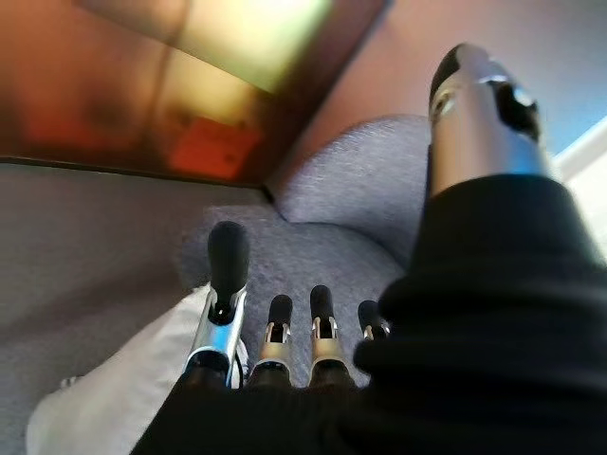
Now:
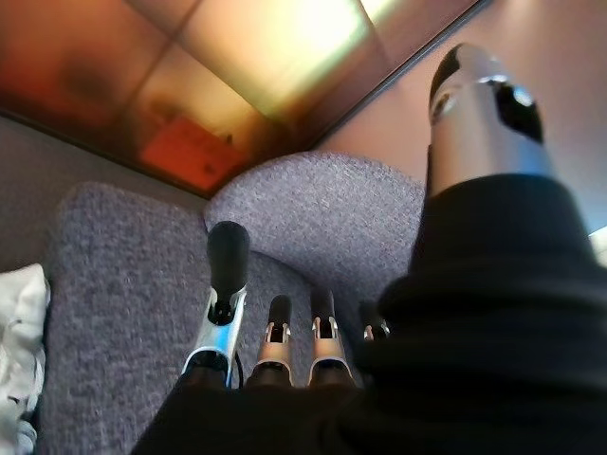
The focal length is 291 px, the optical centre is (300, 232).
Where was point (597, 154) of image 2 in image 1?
[595, 48]
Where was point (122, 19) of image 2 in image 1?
[126, 42]
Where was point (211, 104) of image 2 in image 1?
[220, 97]
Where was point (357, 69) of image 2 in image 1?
[345, 18]
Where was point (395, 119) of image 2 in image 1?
[393, 59]
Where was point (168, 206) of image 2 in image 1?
[250, 208]
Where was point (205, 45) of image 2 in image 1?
[203, 42]
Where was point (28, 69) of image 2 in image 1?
[56, 117]
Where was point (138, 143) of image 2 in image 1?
[164, 154]
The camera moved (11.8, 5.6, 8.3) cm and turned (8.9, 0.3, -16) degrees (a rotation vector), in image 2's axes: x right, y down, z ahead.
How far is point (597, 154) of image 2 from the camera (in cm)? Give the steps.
Match in image 1: (595, 48)
Lens distortion: too large to triangulate
Depth by eye ≈ 67.3 cm
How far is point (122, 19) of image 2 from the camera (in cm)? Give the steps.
Match in image 1: (126, 42)
Lens distortion: small
With the camera's turn undone = (126, 42) rotated by (-8.9, -0.3, 16) degrees = (188, 64)
Disparity in x = 188 − 122 = 66 px
Pixels from centre = 188 − 300 = -112 px
Depth = (focal length × move right − pixels from centre × move ahead) / disparity = (291 × 11.8 − (-112) × 8.3) / 66 = (3433.8 − (-929.6)) / 66 = 4363.4 / 66 = 66.1 cm
